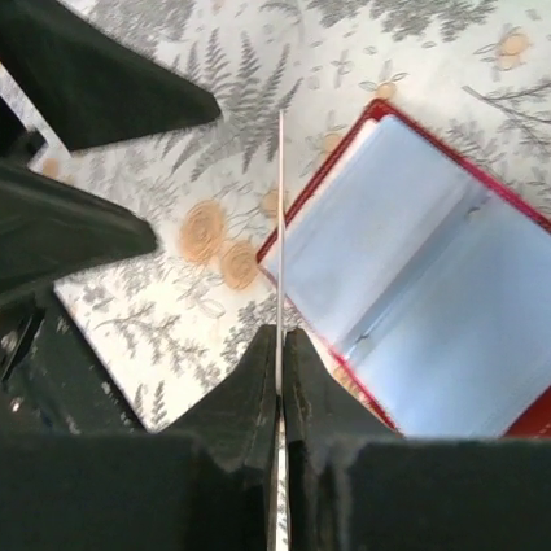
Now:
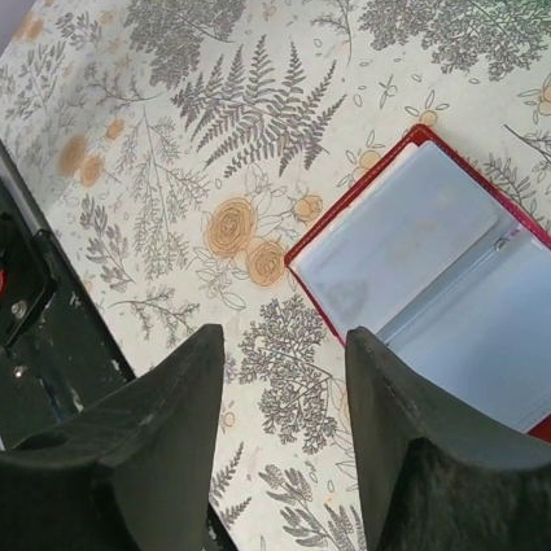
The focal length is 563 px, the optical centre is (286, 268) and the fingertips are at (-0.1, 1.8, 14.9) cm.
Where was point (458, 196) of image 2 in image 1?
[420, 170]
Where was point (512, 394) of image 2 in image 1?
[499, 377]
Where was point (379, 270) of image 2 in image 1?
[346, 259]
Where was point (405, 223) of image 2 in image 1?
[368, 206]
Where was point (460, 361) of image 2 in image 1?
[442, 346]
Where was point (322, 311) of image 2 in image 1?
[297, 309]
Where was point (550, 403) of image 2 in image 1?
[540, 382]
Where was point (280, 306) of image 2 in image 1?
[258, 308]
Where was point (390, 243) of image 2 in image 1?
[355, 229]
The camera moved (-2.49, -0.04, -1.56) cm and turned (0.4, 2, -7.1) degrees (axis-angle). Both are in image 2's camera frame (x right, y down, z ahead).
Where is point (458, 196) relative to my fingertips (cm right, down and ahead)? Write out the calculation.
Same point in image 1: (420, 170)
Lens distortion: small
Corrected for the turn = (420, 170) rotated by (-0.4, -2, 7.1) degrees = (410, 191)
Disparity in x = 410 - 458 = -48 px
Pixels from centre = 410 - 286 = 124 px
Depth = (focal length × move right - pixels from centre × move ahead) / disparity = (563 × (-2.49) - 124 × (-1.56)) / (-48) = (-1401.87 - (-193.44)) / (-48) = -1208.43 / (-48) = 25.2 cm
Right of the camera = (x - centre x) × depth / focal length = (458 - 286) × 25.2 / 563 = 7.7 cm
Down from the camera = (y - centre y) × depth / focal length = (196 - 268) × 25.2 / 563 = -3.2 cm
From the fingertips = (right, down, depth) - fingertips = (7.7, -3.2, 25.2) - (-0.1, 1.8, 14.9) = (7.8, -5.0, 10.3) cm
Between the fingers? no
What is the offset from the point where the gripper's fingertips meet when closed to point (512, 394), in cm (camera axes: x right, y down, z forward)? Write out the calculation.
Same point in image 1: (499, 377)
Lens distortion: small
Corrected for the turn = (499, 377) rotated by (-0.4, -2, 7.1) degrees = (462, 404)
Disparity in x = 462 - 512 = -50 px
Pixels from centre = 462 - 286 = 176 px
Depth = (focal length × move right - pixels from centre × move ahead) / disparity = (563 × (-2.49) - 176 × (-1.56)) / (-50) = (-1401.87 - (-274.56)) / (-50) = -1127.31 / (-50) = 22.5 cm
Right of the camera = (x - centre x) × depth / focal length = (512 - 286) × 22.5 / 563 = 9.0 cm
Down from the camera = (y - centre y) × depth / focal length = (394 - 268) × 22.5 / 563 = 5.0 cm
From the fingertips = (right, down, depth) - fingertips = (9.0, 5.0, 22.5) - (-0.1, 1.8, 14.9) = (9.1, 3.2, 7.6) cm
Between the fingers? no
